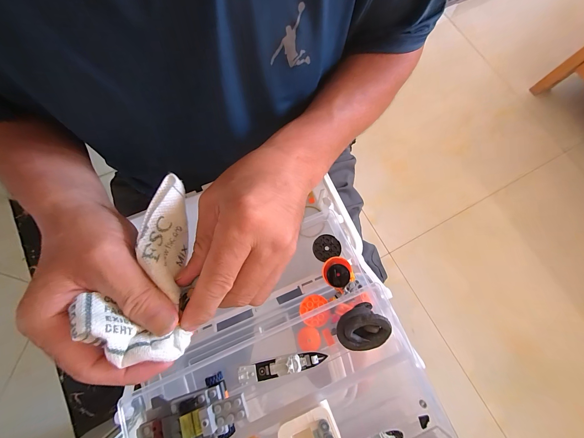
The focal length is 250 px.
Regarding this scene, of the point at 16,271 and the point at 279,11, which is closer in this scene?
the point at 279,11

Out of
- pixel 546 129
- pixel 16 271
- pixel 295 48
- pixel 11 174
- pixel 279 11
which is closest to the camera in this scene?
pixel 279 11

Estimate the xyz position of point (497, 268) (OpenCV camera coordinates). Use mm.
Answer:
(687, 168, 826)

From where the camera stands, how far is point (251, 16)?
0.16 m

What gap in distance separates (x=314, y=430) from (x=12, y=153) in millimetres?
340

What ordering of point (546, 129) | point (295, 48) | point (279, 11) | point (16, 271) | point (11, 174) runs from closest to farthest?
point (279, 11)
point (295, 48)
point (11, 174)
point (16, 271)
point (546, 129)

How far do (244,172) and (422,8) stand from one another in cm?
23.1

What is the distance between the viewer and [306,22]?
0.18 meters

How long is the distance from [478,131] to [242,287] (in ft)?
3.99

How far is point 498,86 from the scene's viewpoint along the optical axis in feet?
3.30

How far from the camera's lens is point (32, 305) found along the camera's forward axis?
0.511 feet

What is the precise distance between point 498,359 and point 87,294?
1051 millimetres

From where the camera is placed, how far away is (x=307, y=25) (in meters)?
0.18

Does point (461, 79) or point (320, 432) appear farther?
point (461, 79)

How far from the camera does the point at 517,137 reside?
979 mm

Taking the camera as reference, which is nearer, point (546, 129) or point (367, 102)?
point (367, 102)

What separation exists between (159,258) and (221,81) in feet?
0.47

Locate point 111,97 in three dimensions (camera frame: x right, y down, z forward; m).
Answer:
(-0.141, -0.094, 0.193)

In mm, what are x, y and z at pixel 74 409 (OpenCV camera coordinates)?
(-608, 533, 689)

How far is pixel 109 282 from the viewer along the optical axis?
0.533ft

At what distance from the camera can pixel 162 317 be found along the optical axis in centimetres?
16.7

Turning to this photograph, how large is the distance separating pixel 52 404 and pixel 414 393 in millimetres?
948

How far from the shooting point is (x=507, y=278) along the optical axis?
2.669ft
